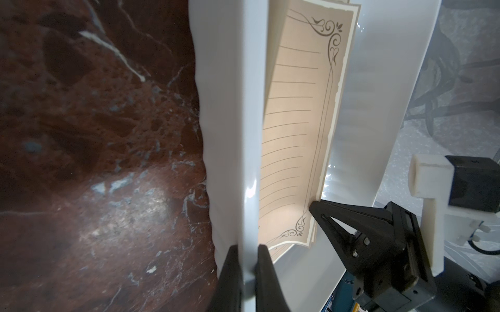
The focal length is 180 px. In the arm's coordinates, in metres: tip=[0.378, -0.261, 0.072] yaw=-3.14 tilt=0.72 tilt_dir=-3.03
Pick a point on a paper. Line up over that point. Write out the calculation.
Paper: pixel (302, 104)
Spot straight below the gripper: (198, 200)
Offset right in the image: about 0.113 m
Offset up in the image: about 0.060 m
Image right, in the arm's axes = (cos(yaw), sin(yaw)) = (cos(-3.14), sin(-3.14)) = (-1.000, -0.002)
Image up, in the arm's axes = (-sin(yaw), cos(yaw)) = (0.002, -1.000)
Move = offset right * image right + offset up * image up = 0.113 * (-1.000, -0.002) + 0.060 * (0.002, -1.000) = (-0.113, -0.060) m
Target = tip + move = (0.378, -0.261) + (-0.113, -0.060) = (0.265, -0.321) m
Length of the move = sqrt((-0.113)^2 + (-0.060)^2) = 0.128 m
Lined up before the move (within 0.02 m)? 0.128 >= 0.02, so no
